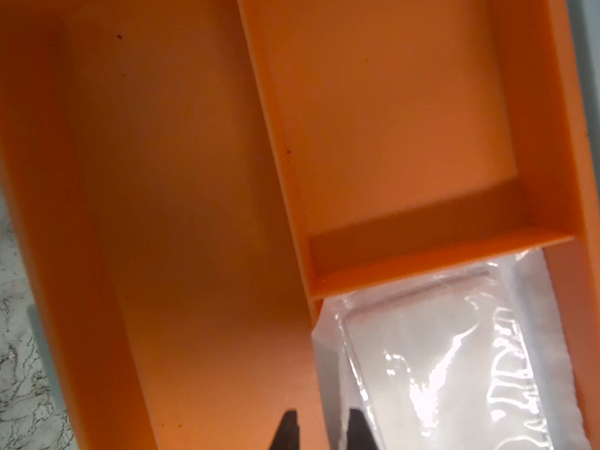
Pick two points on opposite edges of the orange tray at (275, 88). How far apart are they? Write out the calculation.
Actual span ≈ 15.5 cm
Edges: (27, 268), (593, 184)
Span in pixels = √((593 − 27)² + (268 − 184)²) = 572 px
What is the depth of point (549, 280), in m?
0.109
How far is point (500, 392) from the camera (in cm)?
11.7
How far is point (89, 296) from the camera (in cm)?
12.1
